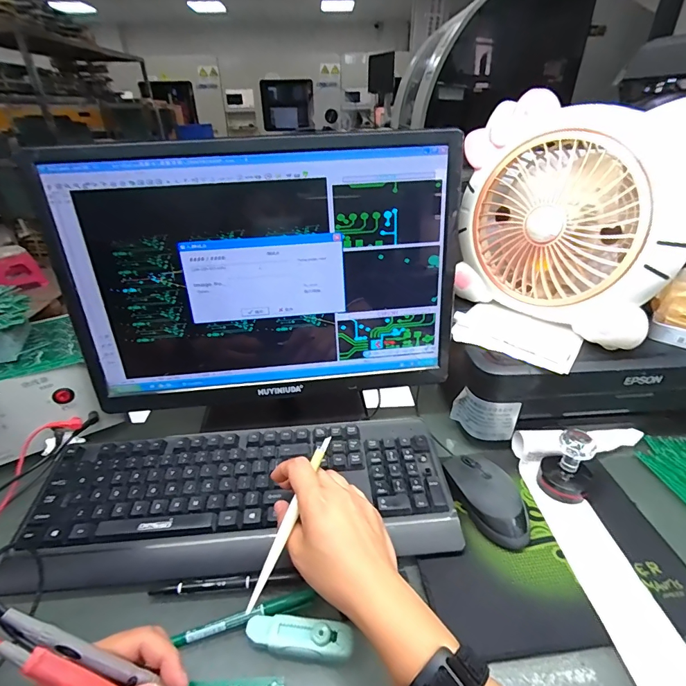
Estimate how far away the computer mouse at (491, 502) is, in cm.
42.7
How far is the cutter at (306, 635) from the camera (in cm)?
32.0
